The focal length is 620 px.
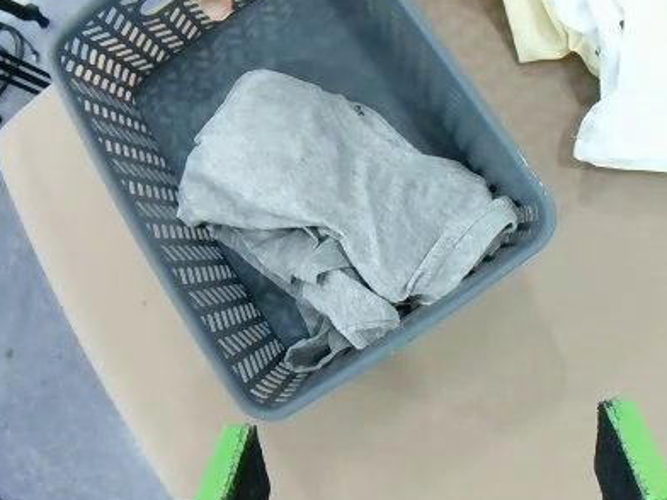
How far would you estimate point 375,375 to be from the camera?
0.48 m

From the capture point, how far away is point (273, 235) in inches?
17.07

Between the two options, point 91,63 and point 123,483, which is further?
point 123,483

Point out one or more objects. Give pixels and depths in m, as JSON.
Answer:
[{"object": "white T-shirt", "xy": [661, 85], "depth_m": 0.379}]

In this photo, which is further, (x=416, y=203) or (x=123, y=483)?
(x=123, y=483)

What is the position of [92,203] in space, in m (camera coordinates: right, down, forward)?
(-0.213, -0.040, 0.515)

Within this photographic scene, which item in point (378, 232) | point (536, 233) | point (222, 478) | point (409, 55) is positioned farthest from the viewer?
point (409, 55)

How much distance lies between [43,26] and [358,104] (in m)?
1.40

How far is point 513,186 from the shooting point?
0.38 m

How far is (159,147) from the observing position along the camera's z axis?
1.623ft

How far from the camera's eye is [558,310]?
0.46m

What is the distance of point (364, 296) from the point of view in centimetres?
38.3

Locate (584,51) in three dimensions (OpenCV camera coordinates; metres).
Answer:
(0.190, -0.153, 0.428)

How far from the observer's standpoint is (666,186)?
0.45 meters

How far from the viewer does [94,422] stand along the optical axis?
1.44m

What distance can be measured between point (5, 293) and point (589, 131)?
1.52 metres

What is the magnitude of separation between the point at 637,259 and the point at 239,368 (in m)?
0.32

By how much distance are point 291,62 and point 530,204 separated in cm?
23.2
